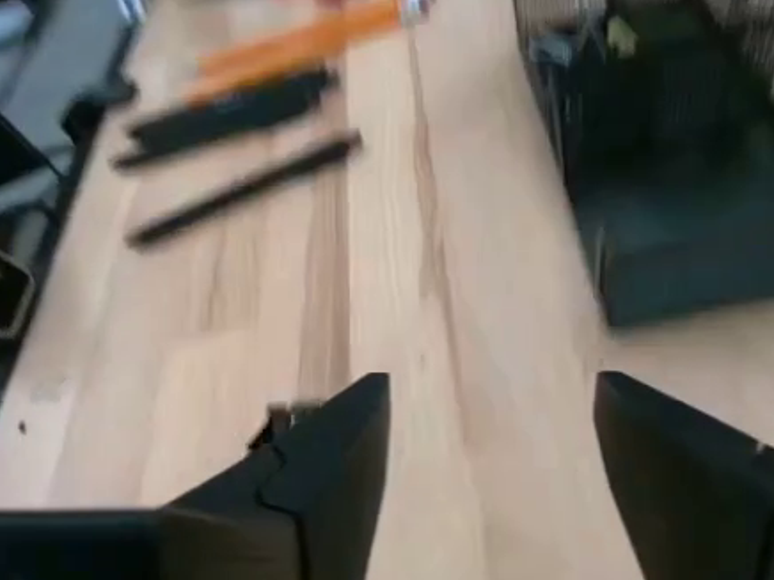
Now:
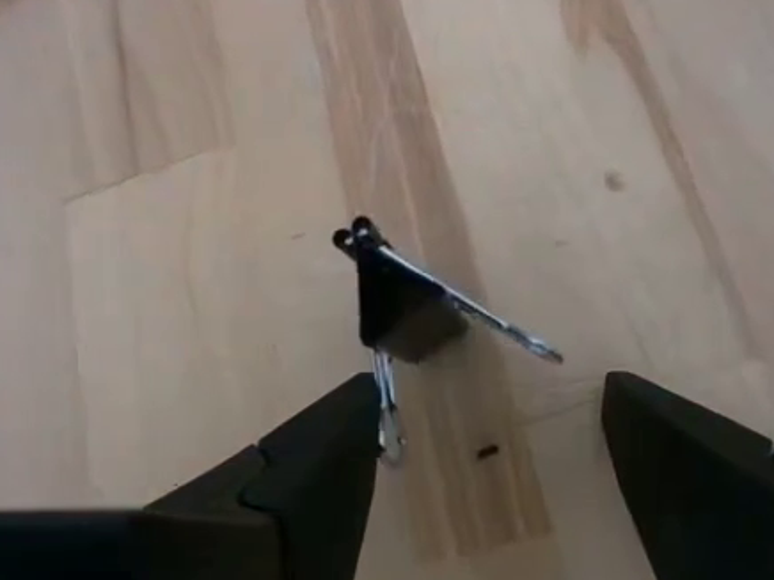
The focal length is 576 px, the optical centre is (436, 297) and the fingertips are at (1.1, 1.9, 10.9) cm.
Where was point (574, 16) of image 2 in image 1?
[424, 281]
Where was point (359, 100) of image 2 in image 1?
[318, 312]
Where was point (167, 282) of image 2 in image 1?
[205, 395]
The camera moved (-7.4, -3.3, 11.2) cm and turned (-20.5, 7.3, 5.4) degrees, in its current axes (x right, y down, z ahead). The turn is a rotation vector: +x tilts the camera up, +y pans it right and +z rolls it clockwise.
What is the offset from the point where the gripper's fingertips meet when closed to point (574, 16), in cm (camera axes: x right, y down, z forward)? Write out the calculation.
Match in image 1: (424, 281)
Lens distortion: small
With the camera's turn undone = (424, 281) rotated by (20.5, -7.3, -5.4) degrees = (333, 67)
Parallax in x = 333 - 574 = -241 px
Pixels from centre = 333 - 436 = -103 px
Depth = (focal length × move right - pixels from centre × move ahead) / parallax = (576 × (-7.4) - (-103) × 11.2) / (-241) = (-4262.4 - (-1153.6)) / (-241) = -3108.8 / (-241) = 12.9 cm
Right of the camera = (x - centre x) × depth / focal length = (574 - 436) × 12.9 / 576 = 3.1 cm
Down from the camera = (y - centre y) × depth / focal length = (16 - 297) × 12.9 / 576 = -6.3 cm
Offset = (right, down, depth) - fingertips = (3.1, -6.3, 12.9) - (1.1, 1.9, 10.9) = (2.0, -8.2, 2.0) cm
Is that point where the fingertips would close? no
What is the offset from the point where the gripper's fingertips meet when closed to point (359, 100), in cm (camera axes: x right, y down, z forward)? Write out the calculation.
Match in image 1: (318, 312)
Lens distortion: small
With the camera's turn undone = (318, 312) rotated by (20.5, -7.3, -5.4) degrees = (221, 111)
Parallax in x = 221 - 359 = -138 px
Pixels from centre = 221 - 436 = -215 px
Depth = (focal length × move right - pixels from centre × move ahead) / parallax = (576 × (-7.4) - (-215) × 11.2) / (-138) = (-4262.4 - (-2408)) / (-138) = -1854.4 / (-138) = 13.4 cm
Right of the camera = (x - centre x) × depth / focal length = (359 - 436) × 13.4 / 576 = -1.8 cm
Down from the camera = (y - centre y) × depth / focal length = (100 - 297) × 13.4 / 576 = -4.6 cm
Offset = (right, down, depth) - fingertips = (-1.8, -4.6, 13.4) - (1.1, 1.9, 10.9) = (-2.9, -6.5, 2.5) cm
Is that point where the fingertips would close? no
